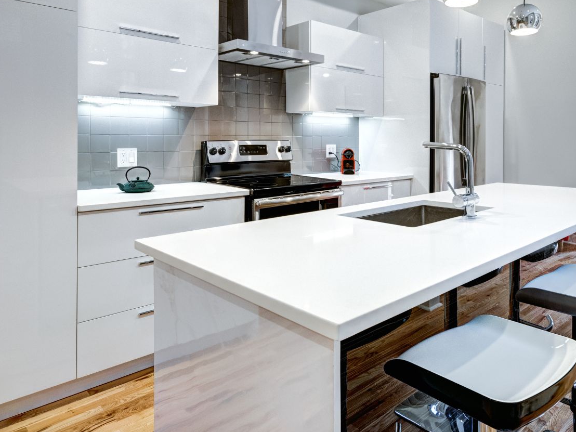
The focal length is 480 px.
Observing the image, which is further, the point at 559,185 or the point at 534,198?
the point at 559,185

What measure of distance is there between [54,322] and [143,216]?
23.4 inches

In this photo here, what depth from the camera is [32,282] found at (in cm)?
220

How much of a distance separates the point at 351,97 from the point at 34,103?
2290mm

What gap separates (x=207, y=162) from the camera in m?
3.27

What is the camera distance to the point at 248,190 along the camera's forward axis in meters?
2.82

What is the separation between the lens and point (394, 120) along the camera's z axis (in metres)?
4.02

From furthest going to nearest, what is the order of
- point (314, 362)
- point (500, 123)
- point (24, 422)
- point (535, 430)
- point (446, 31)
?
point (500, 123), point (446, 31), point (24, 422), point (535, 430), point (314, 362)

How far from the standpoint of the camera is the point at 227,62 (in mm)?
3382

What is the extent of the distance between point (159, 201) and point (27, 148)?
0.61 m

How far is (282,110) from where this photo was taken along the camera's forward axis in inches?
147

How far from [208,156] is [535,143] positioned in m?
3.10

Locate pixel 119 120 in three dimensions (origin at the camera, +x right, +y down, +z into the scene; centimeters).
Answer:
(-99, -57, 297)

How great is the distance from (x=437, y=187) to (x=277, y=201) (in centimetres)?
160

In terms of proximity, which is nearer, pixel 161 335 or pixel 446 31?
pixel 161 335

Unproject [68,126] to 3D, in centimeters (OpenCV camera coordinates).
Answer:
(-97, -41, 225)

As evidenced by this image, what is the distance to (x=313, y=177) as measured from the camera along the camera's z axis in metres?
3.44

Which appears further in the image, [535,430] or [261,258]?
[535,430]

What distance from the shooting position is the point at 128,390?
7.90ft

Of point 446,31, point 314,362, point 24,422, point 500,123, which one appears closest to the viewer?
point 314,362

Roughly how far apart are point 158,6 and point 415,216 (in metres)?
1.81

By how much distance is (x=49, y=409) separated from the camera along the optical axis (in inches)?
90.3

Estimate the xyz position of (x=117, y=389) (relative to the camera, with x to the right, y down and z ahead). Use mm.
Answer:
(-790, 816, 2421)
